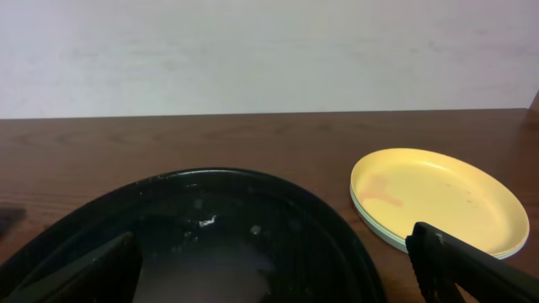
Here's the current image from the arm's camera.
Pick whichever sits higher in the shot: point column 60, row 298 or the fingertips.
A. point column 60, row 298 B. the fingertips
B
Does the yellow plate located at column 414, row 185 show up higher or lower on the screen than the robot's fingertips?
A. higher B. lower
A
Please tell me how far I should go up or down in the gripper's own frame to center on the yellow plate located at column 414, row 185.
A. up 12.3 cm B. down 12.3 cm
B
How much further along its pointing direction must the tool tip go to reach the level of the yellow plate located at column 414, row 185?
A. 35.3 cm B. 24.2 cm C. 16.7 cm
B
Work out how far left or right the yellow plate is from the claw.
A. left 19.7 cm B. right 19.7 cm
B
